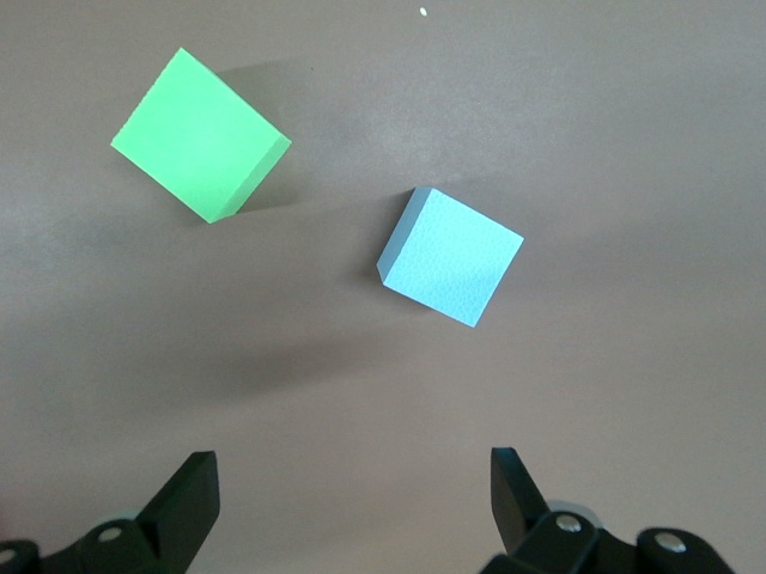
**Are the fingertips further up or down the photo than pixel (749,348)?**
down

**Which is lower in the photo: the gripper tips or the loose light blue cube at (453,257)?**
the gripper tips

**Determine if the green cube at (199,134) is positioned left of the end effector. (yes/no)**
yes

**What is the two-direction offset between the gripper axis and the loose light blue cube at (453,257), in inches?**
right 1.9 / up 2.6

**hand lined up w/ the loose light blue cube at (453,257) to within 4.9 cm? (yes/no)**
no

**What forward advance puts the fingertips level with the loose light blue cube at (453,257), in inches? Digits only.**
4.0

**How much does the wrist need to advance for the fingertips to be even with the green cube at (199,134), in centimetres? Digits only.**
8.1

